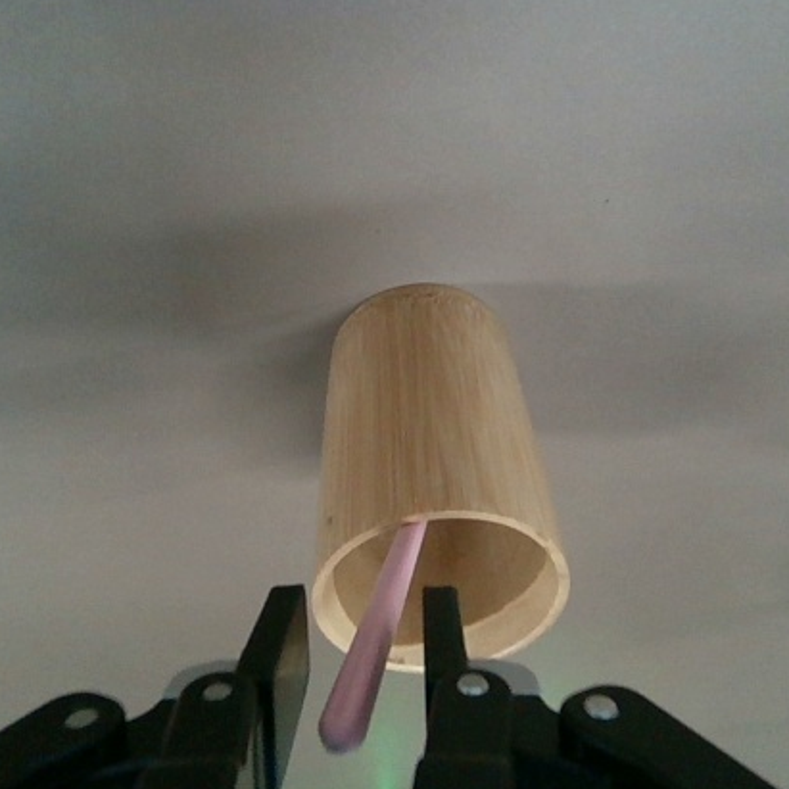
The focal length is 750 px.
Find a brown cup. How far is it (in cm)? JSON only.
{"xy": [432, 465], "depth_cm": 22.6}
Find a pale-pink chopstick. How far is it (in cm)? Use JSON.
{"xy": [373, 653], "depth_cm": 15.4}
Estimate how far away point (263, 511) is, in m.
0.38
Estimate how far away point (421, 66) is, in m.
0.26
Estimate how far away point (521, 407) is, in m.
0.28
